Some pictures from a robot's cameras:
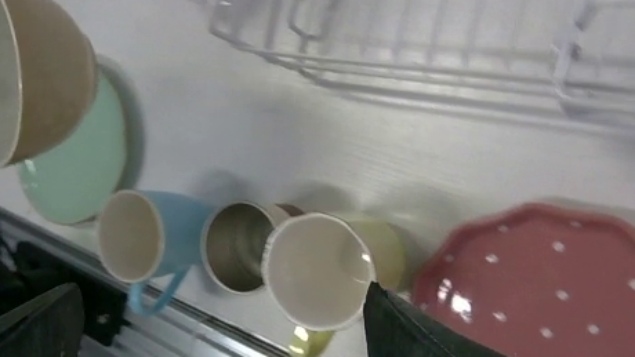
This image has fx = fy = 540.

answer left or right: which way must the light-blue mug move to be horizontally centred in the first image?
right
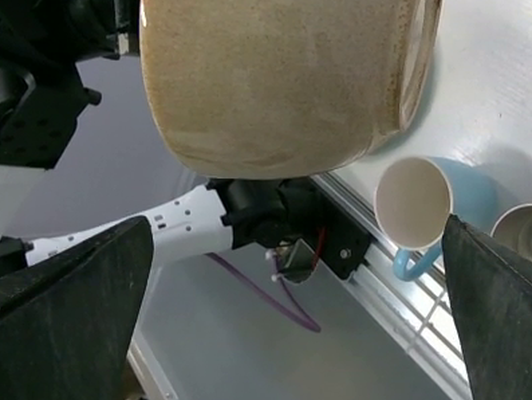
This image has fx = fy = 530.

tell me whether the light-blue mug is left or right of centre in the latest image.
right
